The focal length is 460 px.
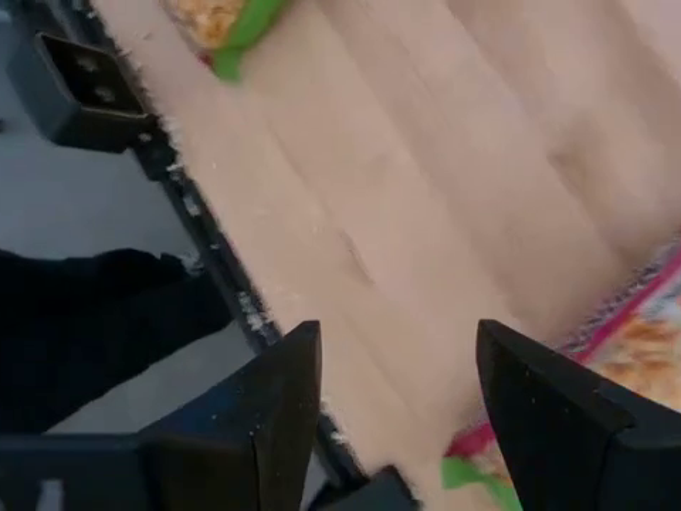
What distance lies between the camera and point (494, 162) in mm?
197

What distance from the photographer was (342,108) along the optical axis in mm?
216

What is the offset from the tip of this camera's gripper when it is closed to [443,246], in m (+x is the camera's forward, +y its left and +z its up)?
(0.099, -0.032, 0.024)

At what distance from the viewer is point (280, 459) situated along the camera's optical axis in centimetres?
6.9

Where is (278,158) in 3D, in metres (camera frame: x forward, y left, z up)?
(0.229, 0.030, 0.048)

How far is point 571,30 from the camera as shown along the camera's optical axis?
183 mm

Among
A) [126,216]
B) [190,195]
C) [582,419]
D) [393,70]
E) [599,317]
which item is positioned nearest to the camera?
[582,419]

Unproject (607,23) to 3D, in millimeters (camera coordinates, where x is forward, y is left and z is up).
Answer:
(178, -107, 93)

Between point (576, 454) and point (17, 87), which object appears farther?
point (17, 87)

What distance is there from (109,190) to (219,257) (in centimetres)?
123.3

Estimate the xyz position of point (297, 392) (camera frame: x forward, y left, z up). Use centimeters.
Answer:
(7.8, 0.7, -2.3)

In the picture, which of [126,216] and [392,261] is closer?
[392,261]

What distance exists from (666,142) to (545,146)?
45 mm

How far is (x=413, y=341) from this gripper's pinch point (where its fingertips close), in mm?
111

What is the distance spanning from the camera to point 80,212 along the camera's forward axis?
4.481ft

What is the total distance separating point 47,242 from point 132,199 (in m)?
0.366

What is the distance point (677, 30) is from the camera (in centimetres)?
17.0

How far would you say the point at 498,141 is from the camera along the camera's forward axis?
196mm

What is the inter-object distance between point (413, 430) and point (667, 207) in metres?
0.147

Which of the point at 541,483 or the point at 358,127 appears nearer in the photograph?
the point at 541,483

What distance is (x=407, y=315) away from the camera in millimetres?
216

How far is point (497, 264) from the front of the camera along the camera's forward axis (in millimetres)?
200

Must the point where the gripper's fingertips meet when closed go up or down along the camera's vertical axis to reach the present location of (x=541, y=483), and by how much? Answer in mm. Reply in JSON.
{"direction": "down", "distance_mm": 19}

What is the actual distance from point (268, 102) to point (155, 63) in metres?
0.073

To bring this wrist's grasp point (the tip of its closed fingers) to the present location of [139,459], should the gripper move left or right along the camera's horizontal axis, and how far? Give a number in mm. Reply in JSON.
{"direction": "left", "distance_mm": 30}

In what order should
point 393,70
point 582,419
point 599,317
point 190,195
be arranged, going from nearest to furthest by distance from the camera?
point 582,419, point 599,317, point 393,70, point 190,195
